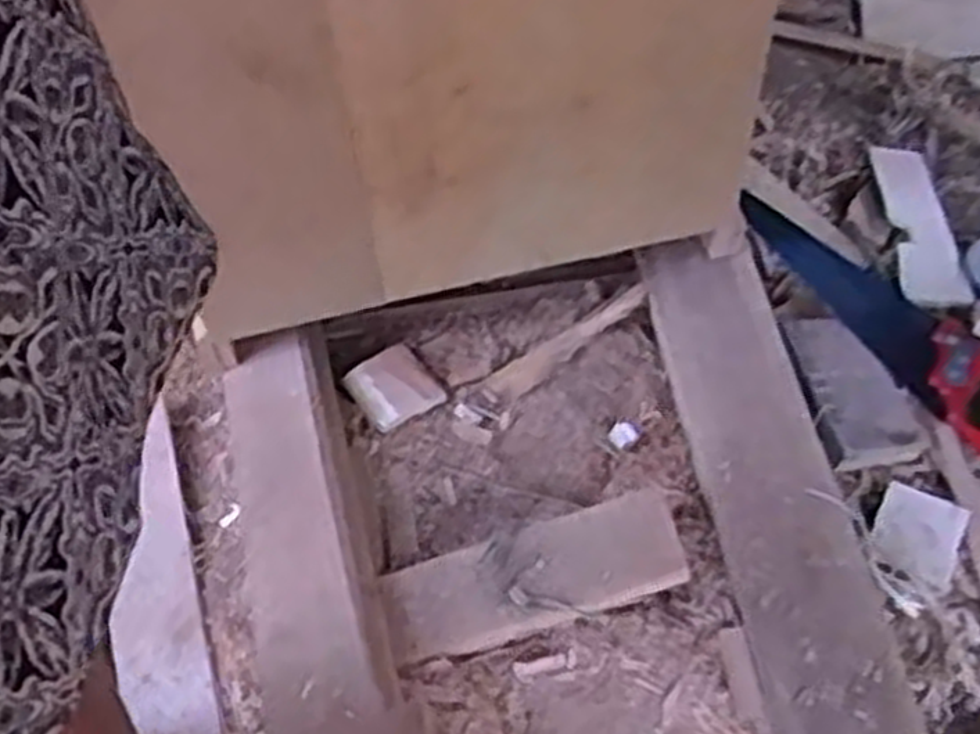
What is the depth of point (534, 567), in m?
1.10
